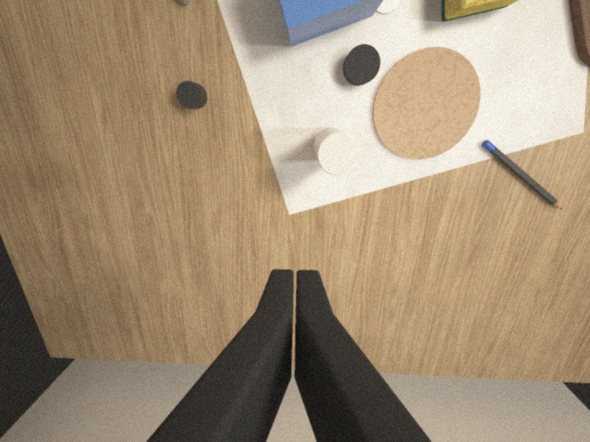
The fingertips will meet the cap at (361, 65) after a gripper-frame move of 5.8 cm to the right, 8.8 cm up and 21.9 cm forward.
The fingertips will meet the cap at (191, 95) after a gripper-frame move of 10.2 cm to the left, 6.3 cm up and 22.2 cm forward.
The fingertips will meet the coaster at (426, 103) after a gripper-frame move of 12.6 cm to the right, 5.6 cm up and 22.9 cm forward.
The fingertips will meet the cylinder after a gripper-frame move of 3.1 cm to the right, 2.0 cm up and 15.3 cm forward.
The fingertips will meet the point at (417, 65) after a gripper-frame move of 11.2 cm to the right, 8.9 cm up and 23.0 cm forward.
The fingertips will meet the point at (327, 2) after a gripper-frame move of 2.1 cm to the right, 12.2 cm up and 18.0 cm forward.
